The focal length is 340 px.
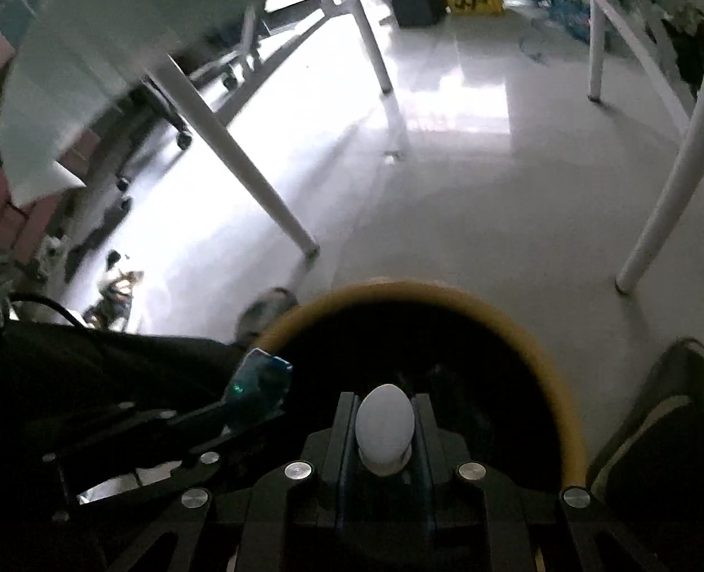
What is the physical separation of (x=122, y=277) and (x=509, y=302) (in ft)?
2.623

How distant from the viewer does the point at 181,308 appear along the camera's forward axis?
64.8 centimetres

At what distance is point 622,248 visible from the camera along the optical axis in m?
0.381

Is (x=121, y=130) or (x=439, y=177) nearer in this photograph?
(x=439, y=177)

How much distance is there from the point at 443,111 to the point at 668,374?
2.063ft

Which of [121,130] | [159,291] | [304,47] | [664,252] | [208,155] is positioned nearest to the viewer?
[664,252]

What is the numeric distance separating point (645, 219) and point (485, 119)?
1.181 feet

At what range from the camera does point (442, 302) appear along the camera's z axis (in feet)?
0.648

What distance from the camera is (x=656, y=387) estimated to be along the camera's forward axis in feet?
0.871

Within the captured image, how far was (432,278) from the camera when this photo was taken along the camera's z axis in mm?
472

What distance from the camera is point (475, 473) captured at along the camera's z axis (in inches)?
2.73

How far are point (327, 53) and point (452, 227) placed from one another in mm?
939

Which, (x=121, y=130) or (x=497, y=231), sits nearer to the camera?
(x=497, y=231)

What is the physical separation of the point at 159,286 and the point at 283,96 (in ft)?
2.173

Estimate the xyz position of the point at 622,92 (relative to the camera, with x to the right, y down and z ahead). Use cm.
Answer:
(59.7, -46.9, 51.3)

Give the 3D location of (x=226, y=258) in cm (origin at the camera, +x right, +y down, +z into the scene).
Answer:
(-25.3, -5.9, 65.8)

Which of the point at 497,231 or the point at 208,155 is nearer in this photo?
the point at 497,231

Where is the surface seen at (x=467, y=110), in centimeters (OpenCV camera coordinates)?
(22.7, -36.8, 61.9)

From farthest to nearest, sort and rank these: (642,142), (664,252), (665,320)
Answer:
(642,142)
(664,252)
(665,320)

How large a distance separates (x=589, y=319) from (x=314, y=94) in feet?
2.887

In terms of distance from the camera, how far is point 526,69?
63.7cm

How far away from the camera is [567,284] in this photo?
0.394 m

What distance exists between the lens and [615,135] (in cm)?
46.9
